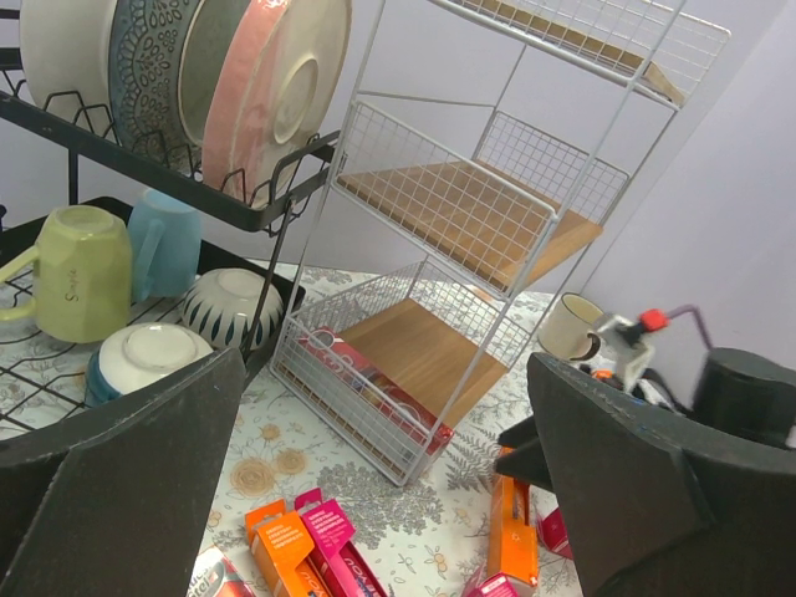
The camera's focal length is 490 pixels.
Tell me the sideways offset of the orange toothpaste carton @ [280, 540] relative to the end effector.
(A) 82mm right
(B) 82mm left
(B)
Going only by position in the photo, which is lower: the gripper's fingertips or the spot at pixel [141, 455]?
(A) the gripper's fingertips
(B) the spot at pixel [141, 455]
(B)
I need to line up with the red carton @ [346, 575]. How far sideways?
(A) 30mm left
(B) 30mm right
(A)
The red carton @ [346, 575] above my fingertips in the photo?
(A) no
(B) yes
(A)
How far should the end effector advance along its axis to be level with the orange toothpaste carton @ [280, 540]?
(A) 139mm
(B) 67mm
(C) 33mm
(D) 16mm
(D)
